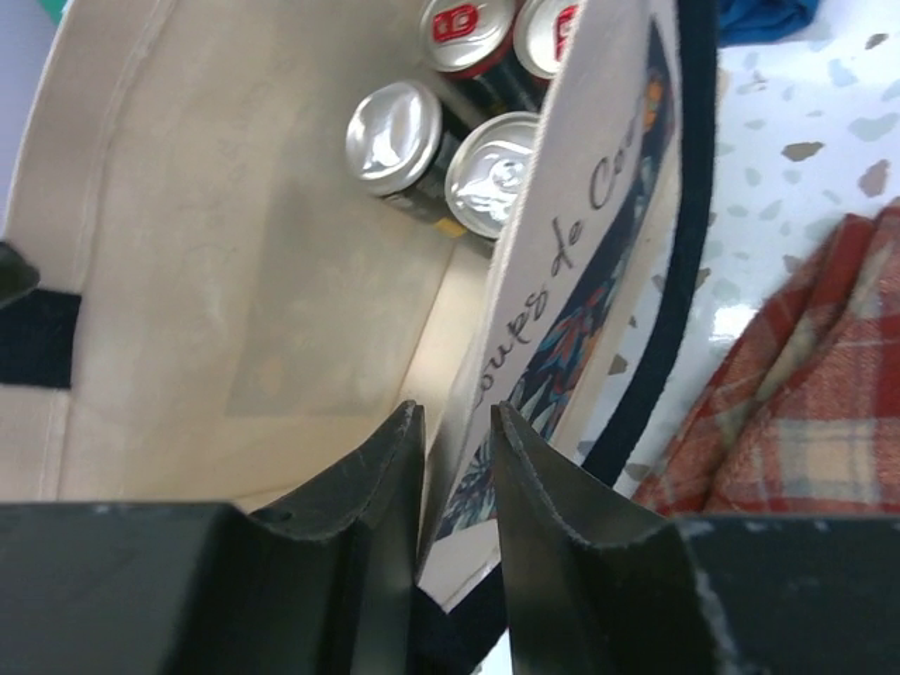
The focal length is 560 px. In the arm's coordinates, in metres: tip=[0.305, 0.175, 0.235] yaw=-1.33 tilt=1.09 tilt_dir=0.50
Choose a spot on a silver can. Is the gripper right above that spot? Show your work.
Silver can: pixel (488, 168)
Spot straight below the gripper: (614, 422)
Error right in the image ≈ -0.019 m
Error up in the image ≈ 0.106 m
Image right, in the arm's axes = (cos(yaw), sin(yaw)) = (cos(-1.33), sin(-1.33)) = (0.238, -0.971)
Image up, in the arm's axes = (-sin(yaw), cos(yaw)) = (0.971, 0.238)
Move = error right × image right + error up × image up = -0.019 × (0.238, -0.971) + 0.106 × (0.971, 0.238) = (0.098, 0.044) m
New position = tip + move = (0.305, 0.175) + (0.098, 0.044) = (0.403, 0.219) m
Length of the move = √(0.098² + 0.044²) = 0.107 m
Lined up (within 0.02 m)? 0.107 ≥ 0.02, so no
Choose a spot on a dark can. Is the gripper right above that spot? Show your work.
Dark can: pixel (404, 137)
Spot straight below the gripper: (614, 422)
Error right in the image ≈ -0.060 m
Error up in the image ≈ 0.128 m
Image right, in the arm's axes = (cos(yaw), sin(yaw)) = (cos(-1.33), sin(-1.33)) = (0.238, -0.971)
Image up, in the arm's axes = (-sin(yaw), cos(yaw)) = (0.971, 0.238)
Move = error right × image right + error up × image up = -0.060 × (0.238, -0.971) + 0.128 × (0.971, 0.238) = (0.110, 0.089) m
New position = tip + move = (0.305, 0.175) + (0.110, 0.089) = (0.415, 0.264) m
Length of the move = √(0.110² + 0.089²) = 0.141 m
Lined up (within 0.02 m)? 0.141 ≥ 0.02, so no
